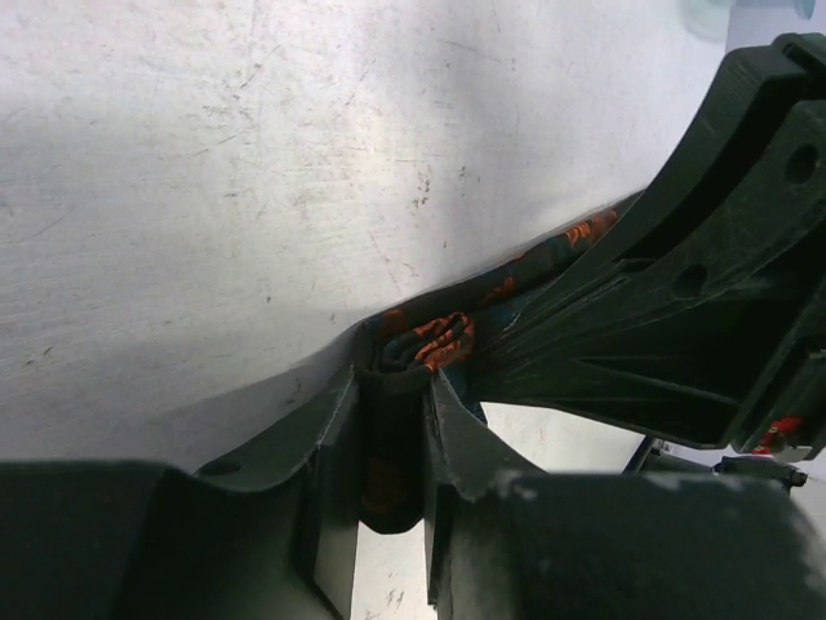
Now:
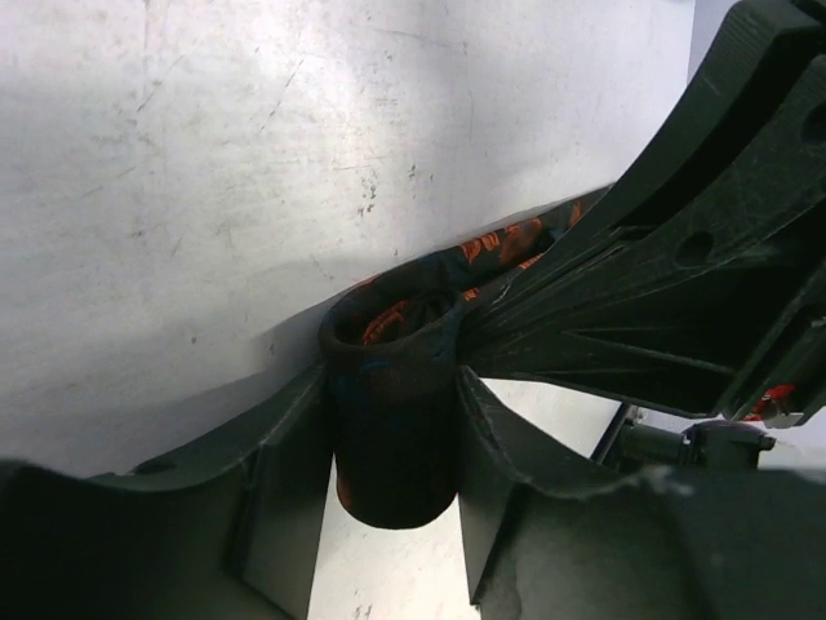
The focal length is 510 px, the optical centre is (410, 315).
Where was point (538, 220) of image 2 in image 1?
[569, 234]
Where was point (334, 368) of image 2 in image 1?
moved
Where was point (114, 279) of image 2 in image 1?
[209, 233]
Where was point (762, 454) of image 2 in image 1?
[793, 489]
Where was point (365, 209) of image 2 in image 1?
[420, 201]
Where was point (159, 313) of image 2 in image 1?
[242, 269]
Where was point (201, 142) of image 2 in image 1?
[289, 121]
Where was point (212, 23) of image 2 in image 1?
[305, 20]
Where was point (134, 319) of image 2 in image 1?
[222, 271]
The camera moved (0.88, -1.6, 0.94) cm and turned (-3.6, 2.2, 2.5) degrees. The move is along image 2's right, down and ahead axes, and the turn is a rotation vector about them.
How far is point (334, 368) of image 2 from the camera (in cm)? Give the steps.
Same point in image 1: it moved, so can't triangulate
Depth ≈ 13.1 cm
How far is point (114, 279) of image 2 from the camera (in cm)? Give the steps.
Same point in image 1: (209, 233)
Lens distortion: small
With the camera's turn undone = (209, 233) rotated by (3.6, -2.2, -2.5) degrees = (179, 208)
Disparity in y = 208 − 279 = -71 px
Pixels from centre = 208 − 315 = -107 px
Depth = (focal length × move down − pixels from centre × move ahead) ÷ disparity = (510 × (-1.6) − (-107) × 0.94) ÷ (-71) = (-816 − (-100.58)) ÷ (-71) = -715.42 ÷ (-71) = 10.1 cm
